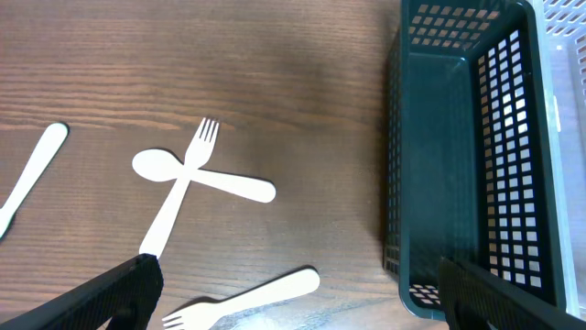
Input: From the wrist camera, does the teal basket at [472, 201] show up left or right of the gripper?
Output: right
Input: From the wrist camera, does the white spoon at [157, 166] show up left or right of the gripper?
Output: left
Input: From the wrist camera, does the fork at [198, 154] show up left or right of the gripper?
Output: left
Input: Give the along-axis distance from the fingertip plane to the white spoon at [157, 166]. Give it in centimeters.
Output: 22.0 centimeters
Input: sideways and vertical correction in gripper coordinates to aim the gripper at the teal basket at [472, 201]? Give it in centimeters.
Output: right 19.7 centimeters, then down 10.6 centimeters
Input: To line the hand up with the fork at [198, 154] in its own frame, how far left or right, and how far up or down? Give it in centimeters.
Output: left 10.7 centimeters, then down 6.1 centimeters
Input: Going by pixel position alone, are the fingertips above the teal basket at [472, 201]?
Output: no
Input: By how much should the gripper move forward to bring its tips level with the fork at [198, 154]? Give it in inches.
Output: 9.1 inches
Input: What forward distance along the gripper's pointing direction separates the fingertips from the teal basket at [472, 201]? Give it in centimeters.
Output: 20.6 centimeters
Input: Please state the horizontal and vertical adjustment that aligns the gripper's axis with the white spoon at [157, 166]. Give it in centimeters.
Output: left 15.0 centimeters, then down 7.1 centimeters
